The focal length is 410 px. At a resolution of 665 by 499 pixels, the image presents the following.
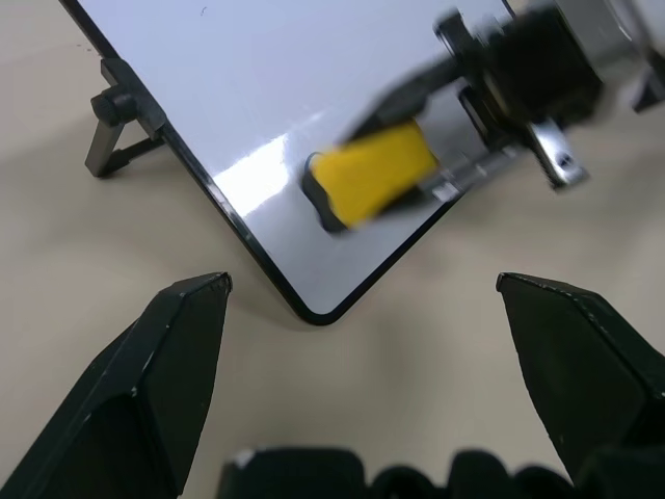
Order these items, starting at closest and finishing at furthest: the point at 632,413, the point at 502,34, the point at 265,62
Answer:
the point at 632,413 → the point at 502,34 → the point at 265,62

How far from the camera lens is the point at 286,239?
17.7cm

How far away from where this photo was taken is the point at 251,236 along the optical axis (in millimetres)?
170

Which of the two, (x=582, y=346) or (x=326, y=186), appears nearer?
(x=582, y=346)

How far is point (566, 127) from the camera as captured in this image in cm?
17.2

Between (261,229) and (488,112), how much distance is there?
4.33 inches

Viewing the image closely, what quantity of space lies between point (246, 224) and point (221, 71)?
7.0 cm

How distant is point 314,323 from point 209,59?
0.124 metres

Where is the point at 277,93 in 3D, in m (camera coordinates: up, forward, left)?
(0.074, 0.190, 0.025)

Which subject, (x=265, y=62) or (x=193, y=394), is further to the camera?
(x=265, y=62)

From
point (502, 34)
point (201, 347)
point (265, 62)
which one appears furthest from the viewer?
point (265, 62)

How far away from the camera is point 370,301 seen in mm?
189

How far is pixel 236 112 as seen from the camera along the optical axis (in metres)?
0.178

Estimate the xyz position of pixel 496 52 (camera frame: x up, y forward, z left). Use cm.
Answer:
(7.7, 15.5, -6.3)

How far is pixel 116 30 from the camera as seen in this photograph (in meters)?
0.160

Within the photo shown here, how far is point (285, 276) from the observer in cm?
17.3

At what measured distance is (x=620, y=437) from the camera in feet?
0.207

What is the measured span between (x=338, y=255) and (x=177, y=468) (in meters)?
0.127

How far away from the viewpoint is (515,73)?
15.3 centimetres

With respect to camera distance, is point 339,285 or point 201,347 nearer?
point 201,347

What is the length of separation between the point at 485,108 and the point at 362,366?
12.2cm

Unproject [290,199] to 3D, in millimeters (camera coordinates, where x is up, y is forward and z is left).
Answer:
(23, 181, 18)

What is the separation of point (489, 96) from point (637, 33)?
1.97 inches
